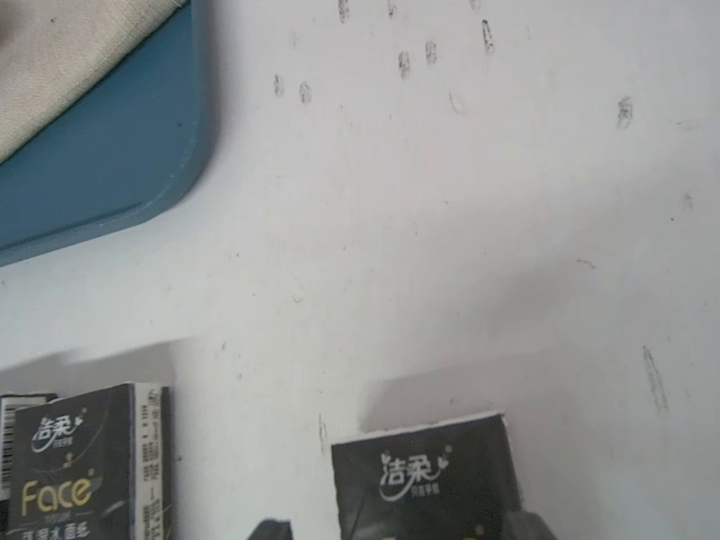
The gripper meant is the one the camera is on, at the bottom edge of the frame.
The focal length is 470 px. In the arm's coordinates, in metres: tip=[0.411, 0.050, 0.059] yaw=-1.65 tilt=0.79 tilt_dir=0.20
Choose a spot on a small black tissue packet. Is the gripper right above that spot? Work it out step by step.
Small black tissue packet: pixel (87, 534)
Spot straight below the gripper: (405, 497)
Offset right in the image ≈ -0.091 m
Offset up in the image ≈ -0.010 m
Image right, in the arm's axes = (cos(yaw), sin(yaw)) = (cos(-1.65), sin(-1.65)) = (-0.079, -0.997)
Image up, in the arm's axes = (-sin(yaw), cos(yaw)) = (0.997, -0.079)
Move = offset right · image right + offset up · image up = -0.091 · (-0.079, -0.997) + (-0.010) · (0.997, -0.079) = (-0.003, 0.092) m
Goal = tip + move = (0.411, 0.050) + (-0.003, 0.092) = (0.408, 0.142) m
Distance to move = √((-0.003)² + 0.092²) = 0.092 m
Lined up (within 0.02 m)? 0.092 ≥ 0.02, so no
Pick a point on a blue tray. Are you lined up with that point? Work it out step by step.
Blue tray: pixel (115, 160)
Spot straight below the gripper: (405, 497)
Offset right in the image ≈ -0.114 m
Offset up in the image ≈ 0.111 m
Image right, in the arm's axes = (cos(yaw), sin(yaw)) = (cos(-1.65), sin(-1.65)) = (-0.079, -0.997)
Image up, in the arm's axes = (-sin(yaw), cos(yaw)) = (0.997, -0.079)
Move = offset right · image right + offset up · image up = -0.114 · (-0.079, -0.997) + 0.111 · (0.997, -0.079) = (0.120, 0.105) m
Goal = tip + move = (0.411, 0.050) + (0.120, 0.105) = (0.531, 0.155) m
Distance to move = √(0.120² + 0.105²) = 0.159 m
Lined up (within 0.02 m)? 0.159 ≥ 0.02, so no
